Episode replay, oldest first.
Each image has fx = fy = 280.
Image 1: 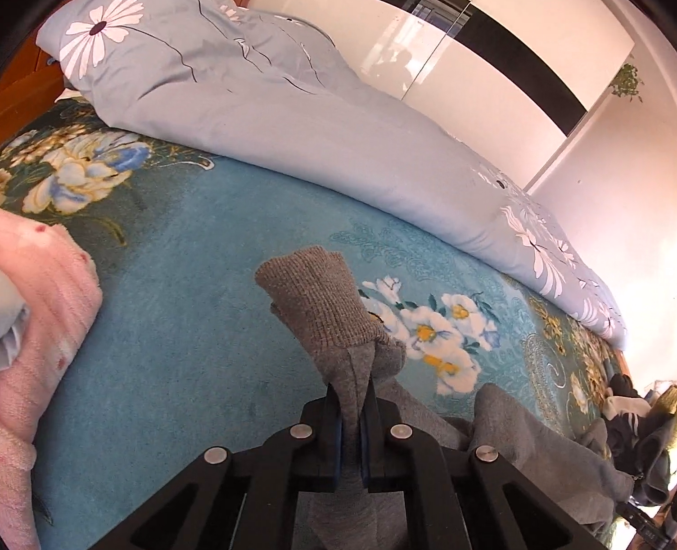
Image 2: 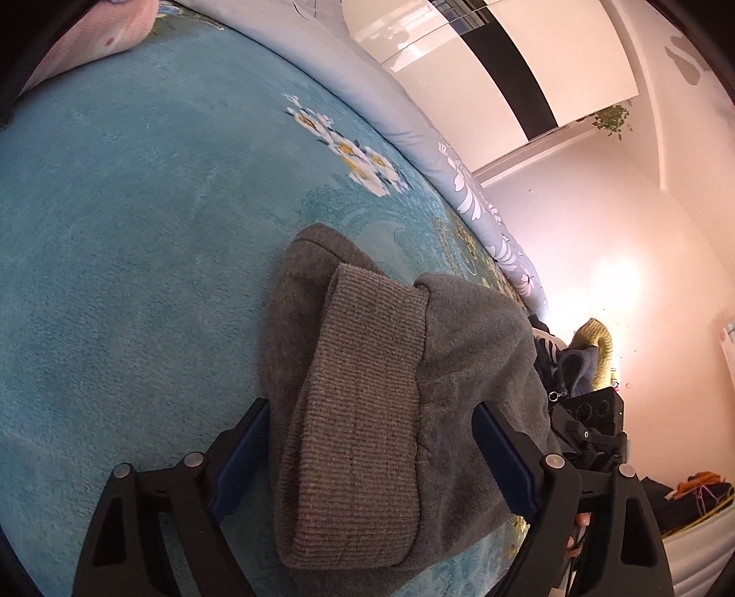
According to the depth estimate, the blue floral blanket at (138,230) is 9.0 cm from the camera.
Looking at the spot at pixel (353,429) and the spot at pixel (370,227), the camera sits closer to the spot at pixel (353,429).
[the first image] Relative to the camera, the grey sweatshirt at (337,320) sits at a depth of 10.5 cm.
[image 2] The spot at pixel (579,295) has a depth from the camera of 193.8 cm.
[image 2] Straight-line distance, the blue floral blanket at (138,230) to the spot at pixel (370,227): 20.8 cm.
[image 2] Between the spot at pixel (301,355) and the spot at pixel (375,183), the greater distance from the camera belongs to the spot at pixel (375,183).
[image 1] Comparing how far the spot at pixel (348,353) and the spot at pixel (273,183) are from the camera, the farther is the spot at pixel (273,183).
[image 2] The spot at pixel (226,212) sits 13.7 cm from the camera.
